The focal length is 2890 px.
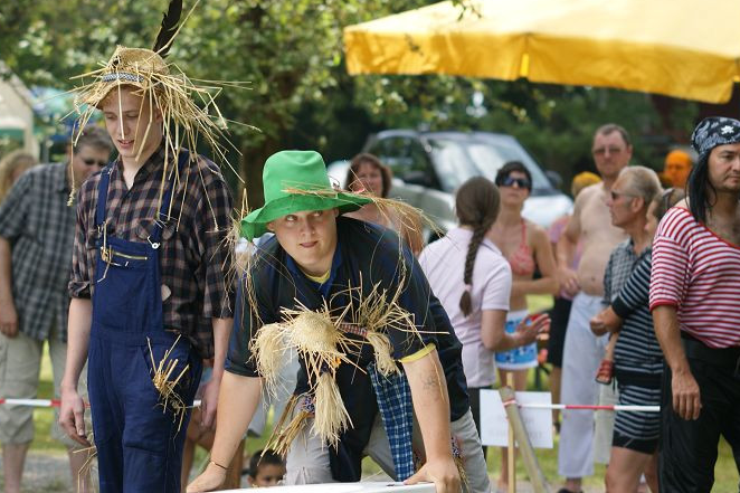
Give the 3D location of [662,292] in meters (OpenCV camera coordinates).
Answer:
(1.19, 0.19, 11.73)

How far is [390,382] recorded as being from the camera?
9717 mm

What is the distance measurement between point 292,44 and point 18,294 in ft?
33.8

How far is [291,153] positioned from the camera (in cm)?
967

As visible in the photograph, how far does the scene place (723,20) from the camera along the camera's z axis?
17799 millimetres

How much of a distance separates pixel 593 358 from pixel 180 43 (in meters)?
9.96

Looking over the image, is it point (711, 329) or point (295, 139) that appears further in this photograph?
point (295, 139)

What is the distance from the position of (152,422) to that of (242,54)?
14.7 meters

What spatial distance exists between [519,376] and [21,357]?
3044mm

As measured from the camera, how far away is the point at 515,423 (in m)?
13.2

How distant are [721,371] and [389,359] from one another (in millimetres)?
2705

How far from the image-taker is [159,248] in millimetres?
10755

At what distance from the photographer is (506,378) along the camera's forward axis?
16211 mm

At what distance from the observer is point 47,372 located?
2891cm

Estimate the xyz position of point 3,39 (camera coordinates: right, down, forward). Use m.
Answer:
(-2.85, -1.61, 22.44)

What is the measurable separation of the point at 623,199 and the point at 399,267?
500 centimetres

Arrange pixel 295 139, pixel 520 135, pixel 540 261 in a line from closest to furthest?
1. pixel 540 261
2. pixel 295 139
3. pixel 520 135

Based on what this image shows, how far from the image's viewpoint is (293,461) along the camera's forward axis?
10100mm

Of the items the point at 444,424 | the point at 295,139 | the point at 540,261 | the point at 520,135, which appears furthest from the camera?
the point at 520,135

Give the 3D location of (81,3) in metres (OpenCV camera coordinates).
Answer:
(-3.35, -2.81, 33.45)

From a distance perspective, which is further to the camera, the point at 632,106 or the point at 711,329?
the point at 632,106

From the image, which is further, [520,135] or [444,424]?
[520,135]

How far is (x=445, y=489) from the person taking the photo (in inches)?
367
